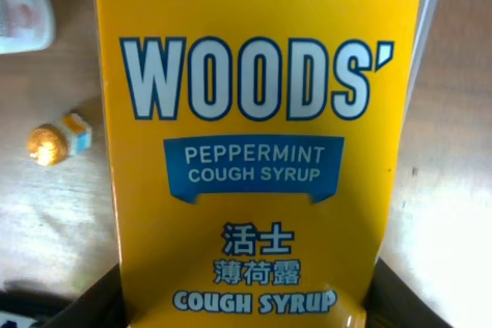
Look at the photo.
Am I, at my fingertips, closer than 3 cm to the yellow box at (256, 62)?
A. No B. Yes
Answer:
A. No
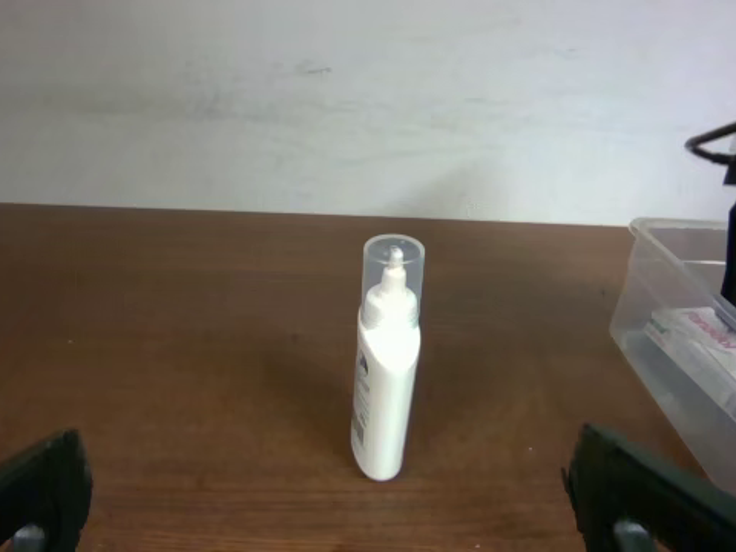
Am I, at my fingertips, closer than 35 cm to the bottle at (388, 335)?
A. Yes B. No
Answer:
A. Yes
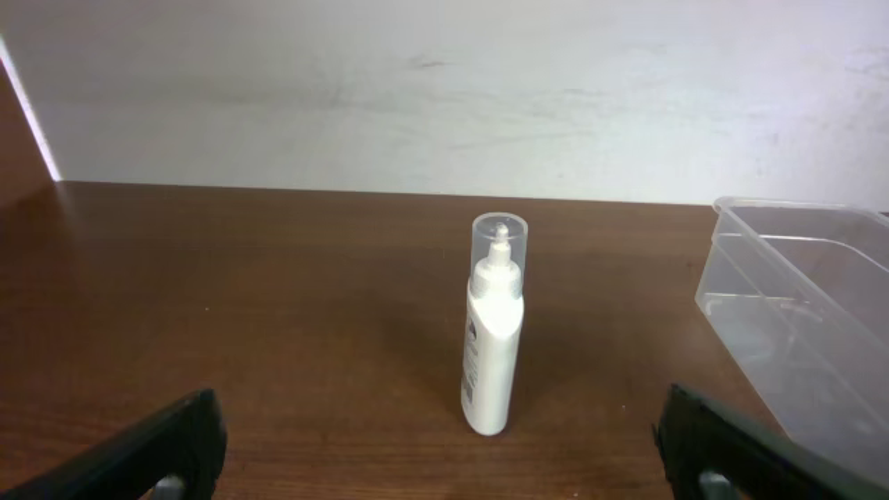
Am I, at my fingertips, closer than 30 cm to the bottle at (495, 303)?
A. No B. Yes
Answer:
B. Yes
